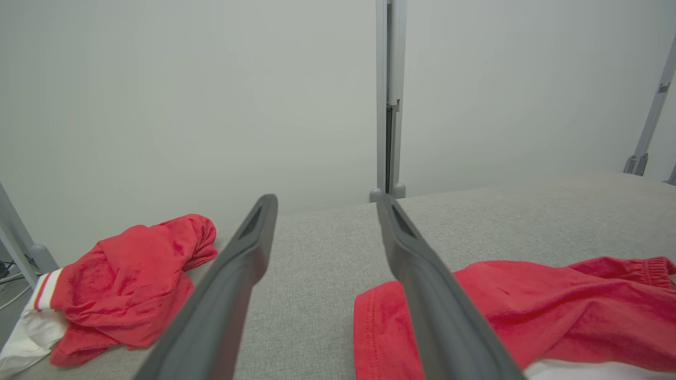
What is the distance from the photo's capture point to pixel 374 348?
0.683 ft

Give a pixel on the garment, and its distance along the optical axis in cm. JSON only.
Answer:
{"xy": [529, 315], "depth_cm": 19.5}

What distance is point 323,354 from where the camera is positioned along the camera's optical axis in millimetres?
232

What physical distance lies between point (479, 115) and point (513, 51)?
194 mm

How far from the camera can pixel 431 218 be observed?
0.419m

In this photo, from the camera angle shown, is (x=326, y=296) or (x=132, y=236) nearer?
(x=326, y=296)

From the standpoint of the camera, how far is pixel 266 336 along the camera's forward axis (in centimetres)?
25.2

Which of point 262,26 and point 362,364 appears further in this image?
point 262,26

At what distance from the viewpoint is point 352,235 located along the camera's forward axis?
0.392 meters

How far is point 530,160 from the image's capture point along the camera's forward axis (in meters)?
0.893

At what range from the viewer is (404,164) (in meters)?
0.821

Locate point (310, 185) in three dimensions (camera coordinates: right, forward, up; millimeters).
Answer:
(-80, 765, 11)

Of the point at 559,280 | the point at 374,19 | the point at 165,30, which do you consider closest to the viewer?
the point at 559,280

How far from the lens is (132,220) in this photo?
691 mm

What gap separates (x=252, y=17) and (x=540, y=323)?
71.2cm

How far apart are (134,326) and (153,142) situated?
20.69 inches

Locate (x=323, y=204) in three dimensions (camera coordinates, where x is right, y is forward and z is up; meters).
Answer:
(-0.045, 0.794, -0.045)

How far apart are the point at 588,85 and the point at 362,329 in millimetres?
1084
